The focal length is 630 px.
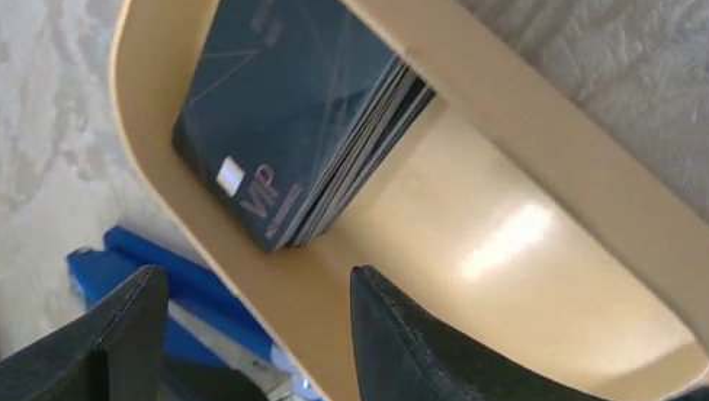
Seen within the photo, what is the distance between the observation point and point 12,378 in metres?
0.076

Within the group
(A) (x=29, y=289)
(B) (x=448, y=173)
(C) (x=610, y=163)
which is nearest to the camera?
(C) (x=610, y=163)

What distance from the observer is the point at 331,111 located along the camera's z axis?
0.166 meters

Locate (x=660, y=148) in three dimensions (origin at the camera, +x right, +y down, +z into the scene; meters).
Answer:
(0.069, -0.012, 0.155)

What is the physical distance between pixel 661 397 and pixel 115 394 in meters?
0.138

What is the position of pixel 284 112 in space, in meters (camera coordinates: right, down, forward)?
(-0.020, -0.024, 0.176)

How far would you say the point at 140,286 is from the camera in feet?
0.396

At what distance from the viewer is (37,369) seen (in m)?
0.080

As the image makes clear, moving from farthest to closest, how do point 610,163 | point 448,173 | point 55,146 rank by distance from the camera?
point 55,146
point 448,173
point 610,163

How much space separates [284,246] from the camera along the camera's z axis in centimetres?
20.9

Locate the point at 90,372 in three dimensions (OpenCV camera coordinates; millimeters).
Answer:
(-36, 24, 82)

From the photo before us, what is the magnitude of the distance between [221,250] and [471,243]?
0.077m

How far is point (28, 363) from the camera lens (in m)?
0.082

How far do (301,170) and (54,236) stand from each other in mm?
249

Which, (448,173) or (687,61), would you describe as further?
(448,173)

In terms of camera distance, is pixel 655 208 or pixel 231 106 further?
pixel 231 106

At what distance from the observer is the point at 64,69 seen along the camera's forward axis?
0.955 feet

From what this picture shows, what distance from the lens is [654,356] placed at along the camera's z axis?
0.171 meters

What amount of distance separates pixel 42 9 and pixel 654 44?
25.9cm

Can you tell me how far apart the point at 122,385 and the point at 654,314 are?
0.131 meters

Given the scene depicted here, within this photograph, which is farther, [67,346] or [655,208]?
[655,208]

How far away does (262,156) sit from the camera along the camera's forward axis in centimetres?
18.6

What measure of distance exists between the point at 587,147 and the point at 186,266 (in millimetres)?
186
